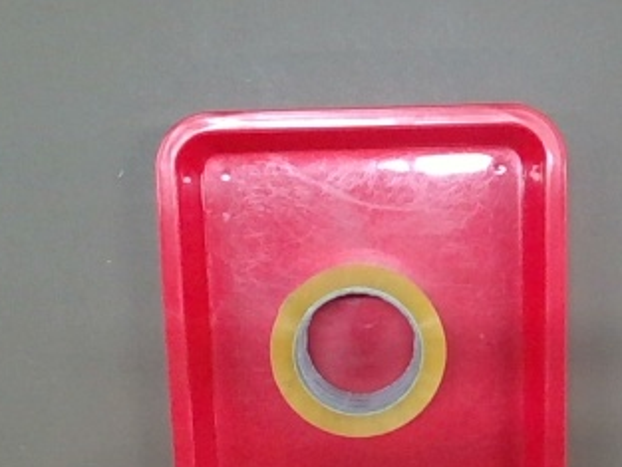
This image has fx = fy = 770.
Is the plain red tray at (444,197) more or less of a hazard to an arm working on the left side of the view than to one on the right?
Less
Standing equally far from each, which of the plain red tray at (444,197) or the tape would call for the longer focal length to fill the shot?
The tape
